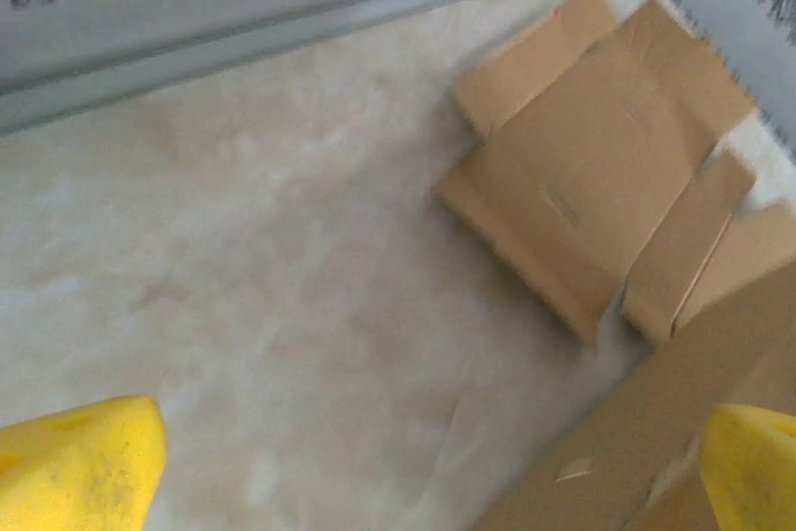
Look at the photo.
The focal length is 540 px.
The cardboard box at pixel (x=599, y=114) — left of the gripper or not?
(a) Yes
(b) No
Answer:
(b) No
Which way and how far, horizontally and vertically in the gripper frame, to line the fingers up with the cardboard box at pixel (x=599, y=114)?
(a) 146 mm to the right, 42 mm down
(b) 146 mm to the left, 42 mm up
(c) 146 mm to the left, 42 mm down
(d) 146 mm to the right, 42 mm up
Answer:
(a) 146 mm to the right, 42 mm down
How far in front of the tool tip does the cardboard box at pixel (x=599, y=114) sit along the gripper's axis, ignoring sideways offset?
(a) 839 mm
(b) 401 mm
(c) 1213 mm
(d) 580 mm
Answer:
(b) 401 mm
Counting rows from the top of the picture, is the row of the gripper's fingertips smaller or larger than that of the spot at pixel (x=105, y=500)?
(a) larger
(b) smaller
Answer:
(b) smaller
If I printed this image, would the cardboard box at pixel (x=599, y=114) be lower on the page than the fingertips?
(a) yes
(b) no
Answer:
(b) no
